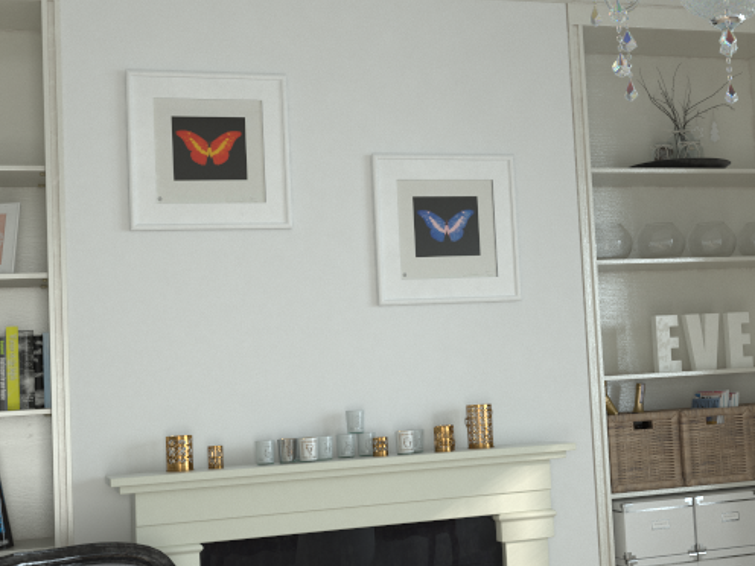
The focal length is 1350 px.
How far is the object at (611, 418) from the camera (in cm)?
493.1
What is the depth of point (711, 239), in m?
5.00
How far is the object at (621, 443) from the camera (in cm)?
483.3
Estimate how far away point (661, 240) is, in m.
4.92
